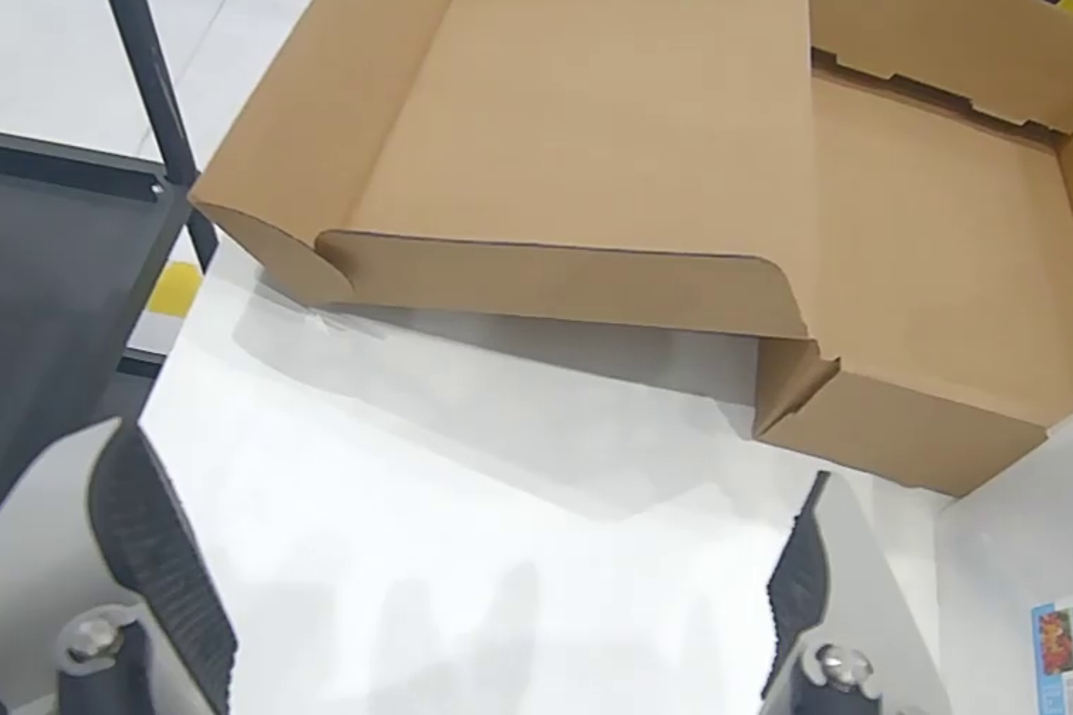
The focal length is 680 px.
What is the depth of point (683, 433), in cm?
30.2
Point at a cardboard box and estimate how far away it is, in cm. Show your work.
Location: (544, 97)
Edge pixels: (259, 86), (808, 86)
Span in pixels = 808 - 259 = 549 px
Actual span ≈ 25.2 cm
Distance from the camera = focal length × actual span / span in pixels = 680 × 25.2 / 549 = 31.2 cm
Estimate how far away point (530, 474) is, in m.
0.291
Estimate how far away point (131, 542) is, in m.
0.097
